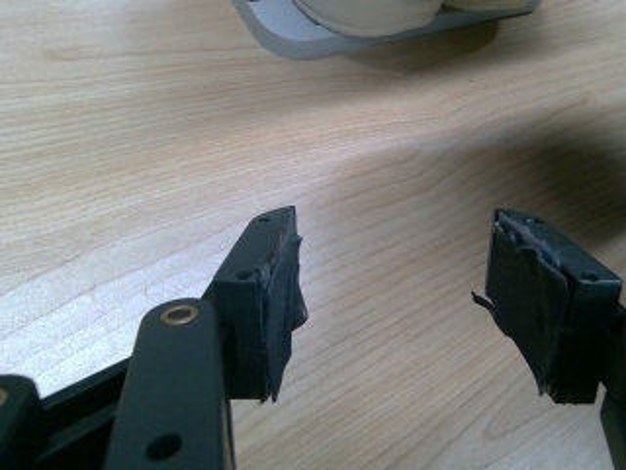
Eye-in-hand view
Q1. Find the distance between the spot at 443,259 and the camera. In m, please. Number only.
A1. 0.197

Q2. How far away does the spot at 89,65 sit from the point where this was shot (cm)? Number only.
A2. 19.3

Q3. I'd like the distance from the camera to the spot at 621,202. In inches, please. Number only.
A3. 9.7

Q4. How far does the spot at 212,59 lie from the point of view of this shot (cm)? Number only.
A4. 21.2

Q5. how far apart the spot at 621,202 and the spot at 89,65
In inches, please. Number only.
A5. 11.7

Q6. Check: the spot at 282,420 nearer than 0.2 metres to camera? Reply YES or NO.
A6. YES

